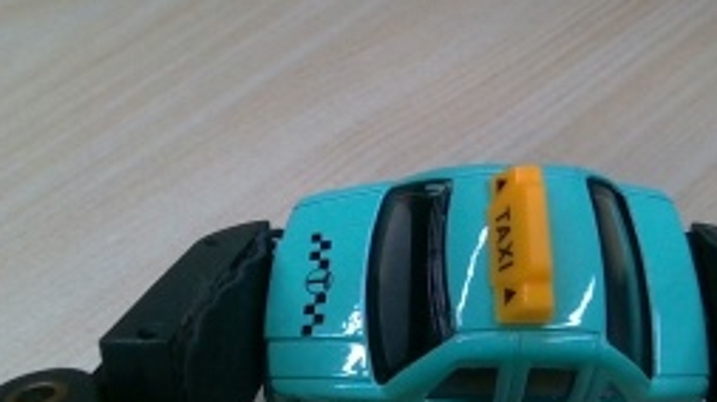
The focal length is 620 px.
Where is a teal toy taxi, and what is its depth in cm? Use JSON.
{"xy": [483, 309], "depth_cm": 7.3}
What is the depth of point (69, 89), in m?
0.143
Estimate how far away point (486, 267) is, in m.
0.076
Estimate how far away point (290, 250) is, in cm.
8.6
